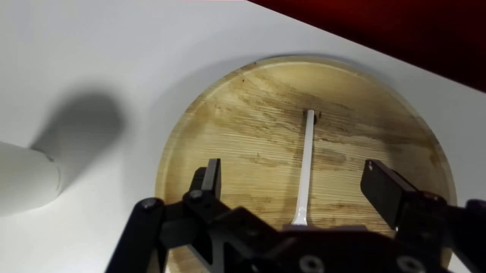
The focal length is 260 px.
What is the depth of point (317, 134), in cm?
26.0
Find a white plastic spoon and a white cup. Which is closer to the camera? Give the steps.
White plastic spoon: at (306, 163), depth ≈ 25.5 cm
White cup: at (26, 178), depth ≈ 20.7 cm
Depths: 20.7 < 25.5
Answer: white cup
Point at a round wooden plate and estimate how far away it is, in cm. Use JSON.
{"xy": [246, 132], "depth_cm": 26.0}
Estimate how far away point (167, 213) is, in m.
0.109
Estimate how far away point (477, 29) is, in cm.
31.9
